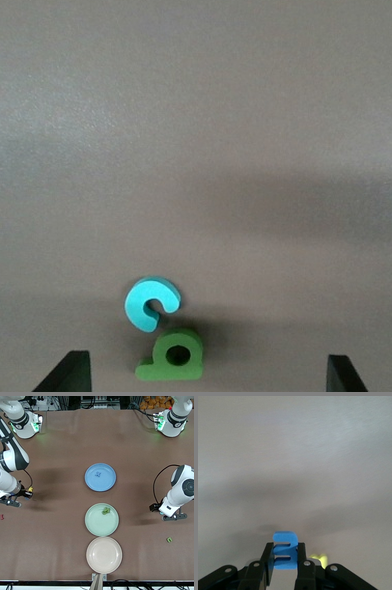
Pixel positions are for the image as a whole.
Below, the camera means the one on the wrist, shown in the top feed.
<question>How far forward of the tool tip is the green letter seen at <174, 356>, along the tool axis?</question>
<answer>In the gripper's forward direction, the gap from the tips to the green letter seen at <174, 356> measures 1.4 inches.</answer>
<question>gripper to the green letter seen at <174, 356>: go left or go right?</question>
<answer>To bring the tool in line with the green letter seen at <174, 356>, nudge it left.</answer>
